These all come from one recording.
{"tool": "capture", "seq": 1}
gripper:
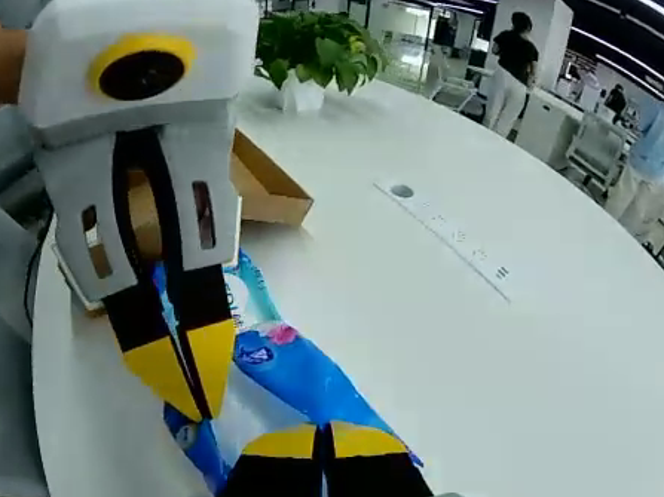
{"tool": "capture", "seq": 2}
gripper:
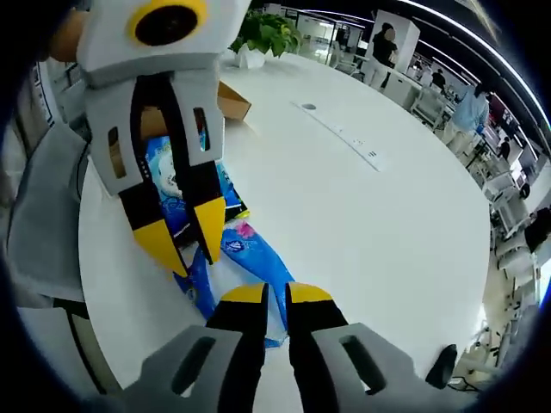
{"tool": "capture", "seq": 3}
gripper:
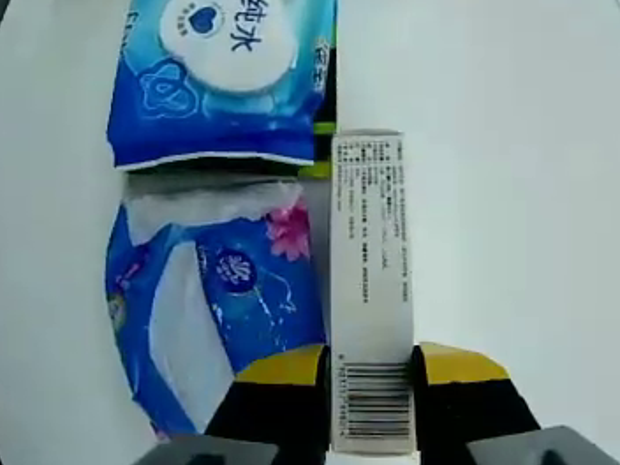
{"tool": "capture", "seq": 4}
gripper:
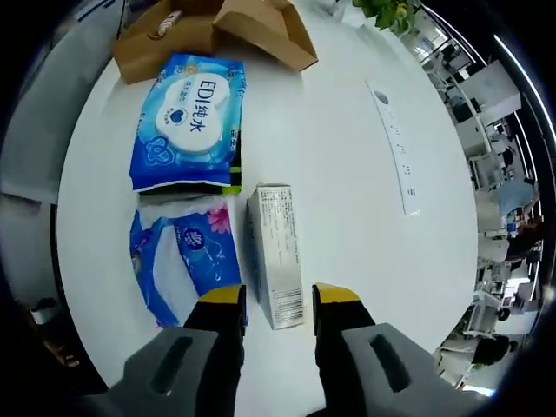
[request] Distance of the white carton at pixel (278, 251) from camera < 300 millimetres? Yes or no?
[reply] Yes.
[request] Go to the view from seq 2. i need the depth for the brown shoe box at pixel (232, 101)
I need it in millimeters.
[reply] 285 millimetres.
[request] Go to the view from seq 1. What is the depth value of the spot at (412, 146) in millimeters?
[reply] 662 millimetres.
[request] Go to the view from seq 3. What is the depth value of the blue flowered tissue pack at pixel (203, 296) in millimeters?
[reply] 139 millimetres.
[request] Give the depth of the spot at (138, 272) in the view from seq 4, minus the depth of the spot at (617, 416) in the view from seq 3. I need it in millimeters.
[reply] -72 millimetres.
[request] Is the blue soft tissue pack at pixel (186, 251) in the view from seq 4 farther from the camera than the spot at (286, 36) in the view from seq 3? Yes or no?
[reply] No.
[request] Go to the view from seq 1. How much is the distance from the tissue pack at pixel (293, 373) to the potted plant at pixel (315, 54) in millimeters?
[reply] 715 millimetres.
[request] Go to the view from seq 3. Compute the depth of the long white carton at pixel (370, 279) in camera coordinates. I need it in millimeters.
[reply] 121 millimetres.
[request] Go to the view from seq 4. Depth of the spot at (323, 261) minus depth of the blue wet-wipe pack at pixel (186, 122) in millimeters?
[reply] 56 millimetres.
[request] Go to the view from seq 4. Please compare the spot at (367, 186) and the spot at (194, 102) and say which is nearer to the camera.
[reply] The spot at (194, 102).
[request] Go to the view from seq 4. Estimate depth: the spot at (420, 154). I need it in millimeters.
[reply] 303 millimetres.
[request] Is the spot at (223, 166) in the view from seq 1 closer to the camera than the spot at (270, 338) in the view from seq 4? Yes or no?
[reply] Yes.
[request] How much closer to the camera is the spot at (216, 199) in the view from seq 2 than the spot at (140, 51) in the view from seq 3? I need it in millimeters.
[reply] 51 millimetres.
